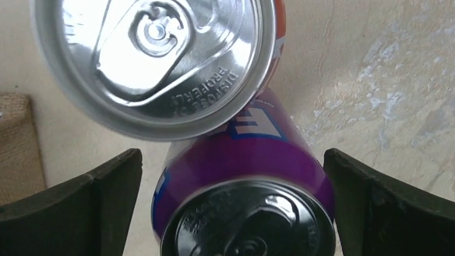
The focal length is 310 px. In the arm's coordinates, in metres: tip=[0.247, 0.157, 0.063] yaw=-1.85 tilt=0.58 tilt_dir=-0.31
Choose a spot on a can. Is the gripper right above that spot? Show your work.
Can: at (243, 207)
Spot straight below the gripper: (233, 156)
Error right in the image ≈ 0.002 m
Error up in the image ≈ 0.011 m, ignoring height (the point only appears below the landing spot because of the viewpoint)
Image right, in the arm's axes = (cos(yaw), sin(yaw)) = (cos(-1.85), sin(-1.85)) = (-0.276, -0.961)
Image up, in the arm's axes = (-sin(yaw), cos(yaw)) = (0.961, -0.276)
Move = error right × image right + error up × image up = 0.002 × (-0.276, -0.961) + 0.011 × (0.961, -0.276) = (0.010, -0.005) m
New position = tip + move = (0.247, 0.157) + (0.010, -0.005) = (0.257, 0.152) m
Length of the move = √(0.010² + (-0.005)²) = 0.011 m
Lined up (within 0.02 m)? 0.011 < 0.02, so yes
